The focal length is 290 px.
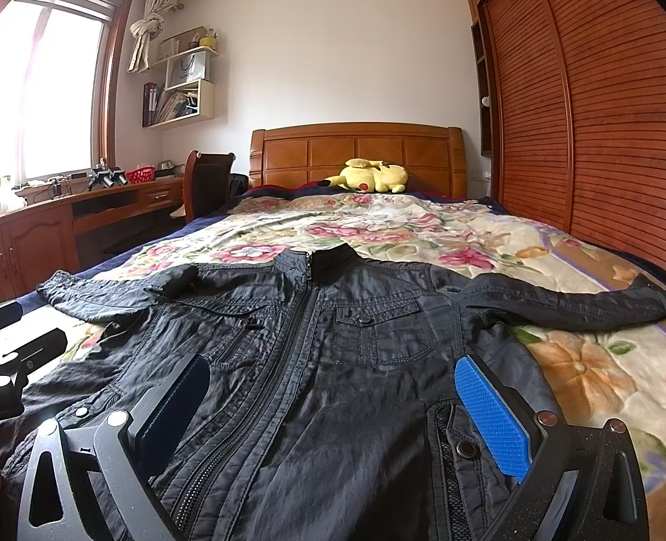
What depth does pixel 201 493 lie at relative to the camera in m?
0.117

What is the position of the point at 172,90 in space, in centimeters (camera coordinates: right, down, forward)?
(-119.5, -134.9, 163.5)

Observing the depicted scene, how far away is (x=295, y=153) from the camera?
71.97 inches

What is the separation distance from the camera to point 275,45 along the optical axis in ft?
5.476

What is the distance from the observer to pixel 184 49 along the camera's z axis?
62.54 inches

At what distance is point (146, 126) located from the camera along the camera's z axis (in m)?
1.696

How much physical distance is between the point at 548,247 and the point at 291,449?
711mm

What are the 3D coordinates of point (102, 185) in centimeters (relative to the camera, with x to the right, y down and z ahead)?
(-129.9, -48.3, 121.6)

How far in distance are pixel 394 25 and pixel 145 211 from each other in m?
2.112

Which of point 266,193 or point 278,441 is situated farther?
point 266,193

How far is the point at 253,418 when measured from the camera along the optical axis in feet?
0.660

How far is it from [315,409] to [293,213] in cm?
120.2

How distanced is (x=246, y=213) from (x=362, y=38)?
153.6 centimetres

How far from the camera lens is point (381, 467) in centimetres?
14.0

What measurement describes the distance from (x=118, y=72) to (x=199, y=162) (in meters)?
1.242

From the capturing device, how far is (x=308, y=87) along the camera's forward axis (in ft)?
5.775

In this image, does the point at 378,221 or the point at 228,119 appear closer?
the point at 378,221

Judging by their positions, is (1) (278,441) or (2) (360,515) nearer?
(2) (360,515)

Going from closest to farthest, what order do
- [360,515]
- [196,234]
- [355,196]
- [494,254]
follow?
[360,515] → [494,254] → [196,234] → [355,196]

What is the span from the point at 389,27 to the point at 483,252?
193.1 centimetres

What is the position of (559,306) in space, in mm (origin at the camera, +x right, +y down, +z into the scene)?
(311, 49, 311)

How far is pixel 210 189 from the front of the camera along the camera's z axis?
1.387m

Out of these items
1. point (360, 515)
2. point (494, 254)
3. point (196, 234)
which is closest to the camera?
point (360, 515)
